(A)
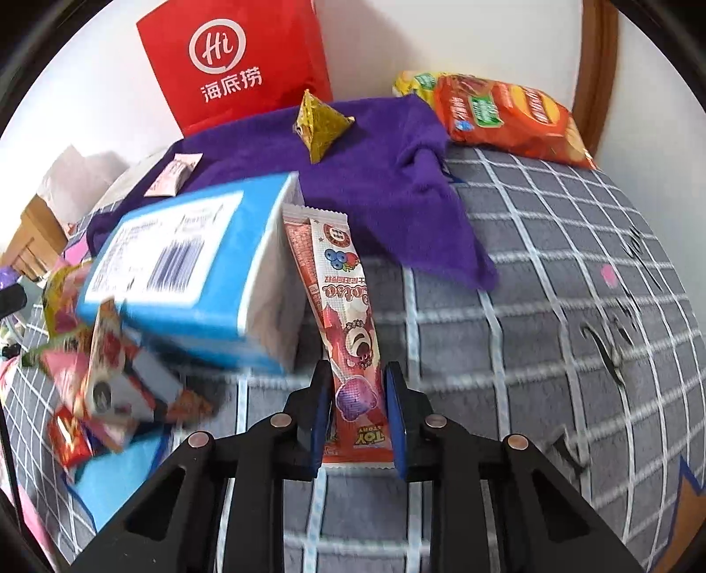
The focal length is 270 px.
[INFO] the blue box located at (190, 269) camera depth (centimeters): 10
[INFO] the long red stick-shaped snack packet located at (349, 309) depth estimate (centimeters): 10
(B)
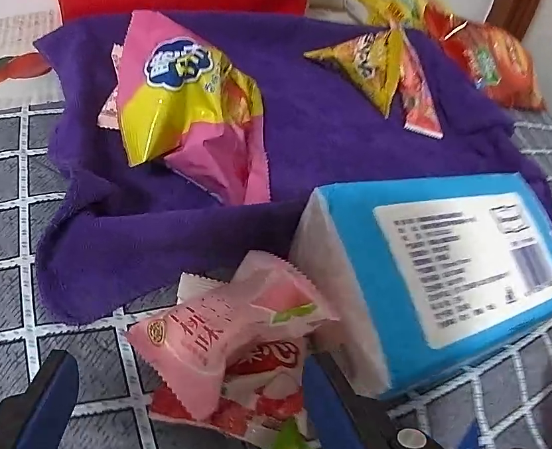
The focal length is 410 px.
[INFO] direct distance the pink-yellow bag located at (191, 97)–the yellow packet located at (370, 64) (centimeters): 17
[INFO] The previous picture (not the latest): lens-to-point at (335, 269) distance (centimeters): 11
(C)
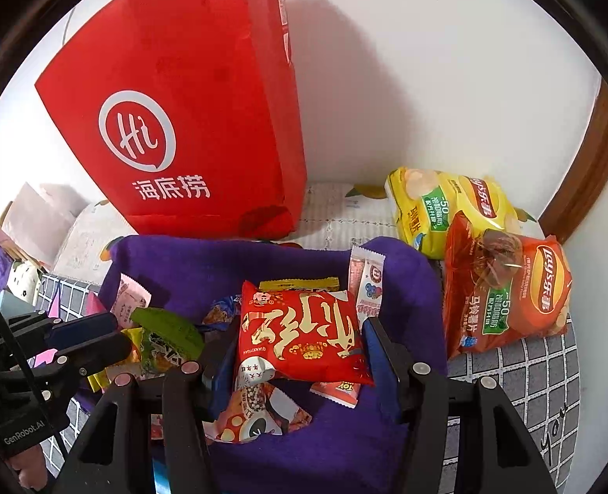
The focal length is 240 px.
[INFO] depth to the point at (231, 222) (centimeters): 22
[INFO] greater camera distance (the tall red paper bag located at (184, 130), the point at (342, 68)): point at (342, 68)
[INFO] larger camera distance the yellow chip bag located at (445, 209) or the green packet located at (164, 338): yellow chip bag
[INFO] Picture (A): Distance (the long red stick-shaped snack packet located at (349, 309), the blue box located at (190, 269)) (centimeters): 7
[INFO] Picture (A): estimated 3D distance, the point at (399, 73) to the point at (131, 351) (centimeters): 48
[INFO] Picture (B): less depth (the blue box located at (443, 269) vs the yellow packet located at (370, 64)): blue box
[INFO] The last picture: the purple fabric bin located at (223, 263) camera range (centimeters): 22
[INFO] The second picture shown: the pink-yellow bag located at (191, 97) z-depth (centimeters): 19
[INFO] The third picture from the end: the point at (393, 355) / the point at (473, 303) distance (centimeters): 5
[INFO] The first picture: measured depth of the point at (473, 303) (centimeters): 14
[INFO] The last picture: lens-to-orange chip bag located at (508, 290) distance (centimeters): 14
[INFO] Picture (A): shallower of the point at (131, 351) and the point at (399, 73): point at (131, 351)
